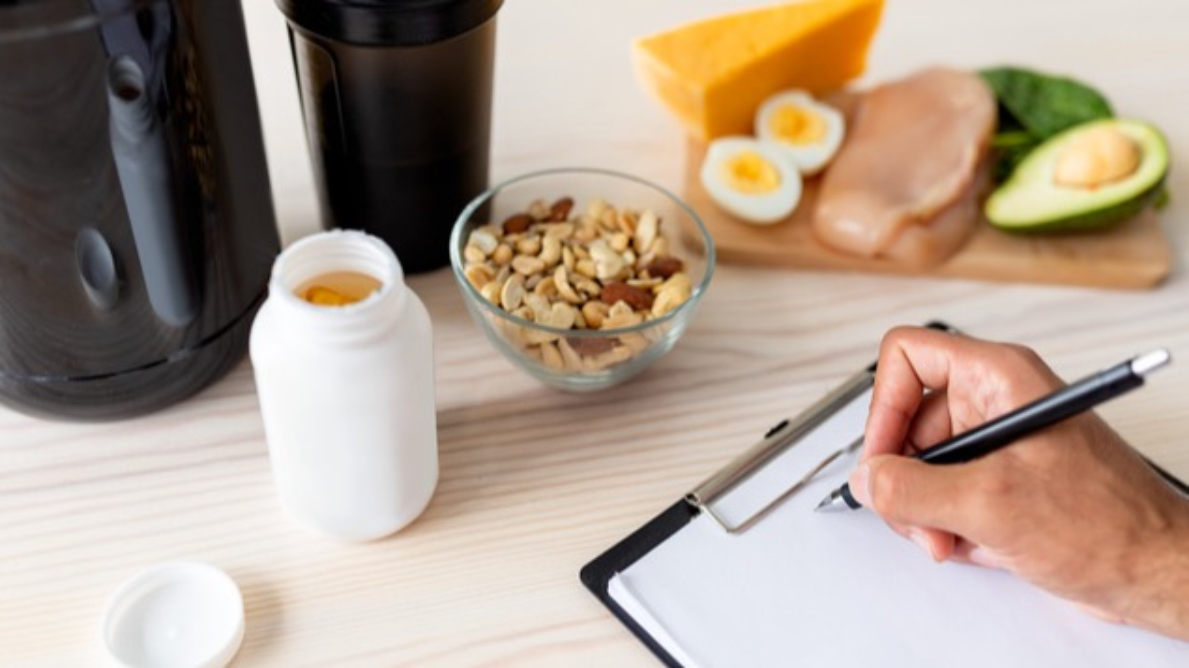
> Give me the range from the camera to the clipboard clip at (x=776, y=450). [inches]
34.3 inches
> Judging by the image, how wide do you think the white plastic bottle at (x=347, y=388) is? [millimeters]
67 millimeters
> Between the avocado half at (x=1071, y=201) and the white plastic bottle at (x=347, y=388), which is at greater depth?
The avocado half
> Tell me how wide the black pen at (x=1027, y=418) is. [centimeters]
1.0 centimeters
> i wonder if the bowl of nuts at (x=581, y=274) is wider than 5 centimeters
Yes
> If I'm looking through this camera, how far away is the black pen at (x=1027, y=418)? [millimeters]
767 millimeters
